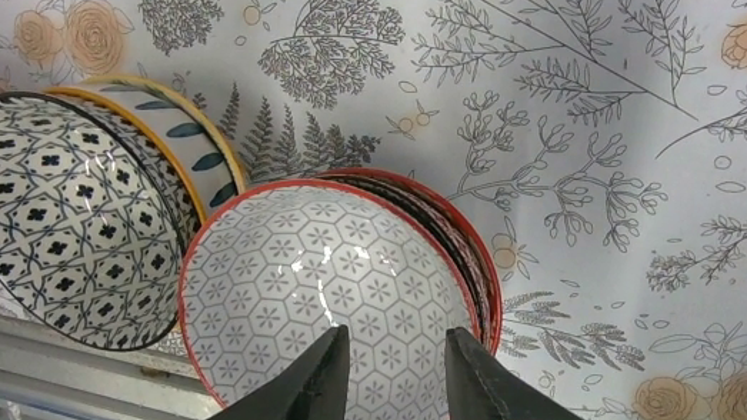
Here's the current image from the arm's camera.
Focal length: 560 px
**Work out how far left or right the bowl located at (66,216) is from the claw. Roughly is fine.**
16 cm left

**Is the bowl located at (66,216) still farther away than 20 cm along the line the tool tip is pointing? (yes/no)**
no

